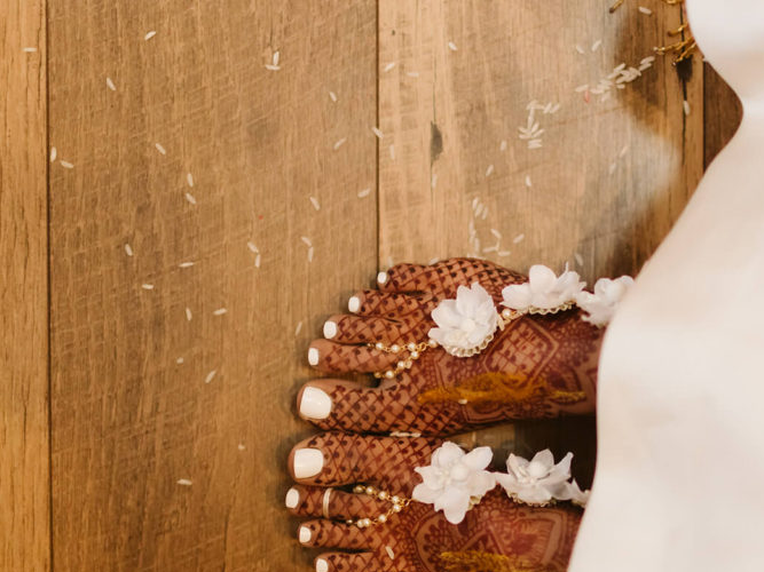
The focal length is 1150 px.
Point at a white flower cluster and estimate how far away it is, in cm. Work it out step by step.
Position in the image: (524, 298)
Edge pixels: (430, 331), (631, 281)
Size in the image = sqrt((631 - 430)^2 + (331 - 281)^2) = 207 px
Physical size ≈ 11.2 cm
Depth = focal length * physical size / size in the image = 1150 * 11.2 / 207 = 62.2 cm
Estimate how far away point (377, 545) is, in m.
0.651
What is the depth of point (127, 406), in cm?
64.4
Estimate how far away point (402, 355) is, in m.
0.645
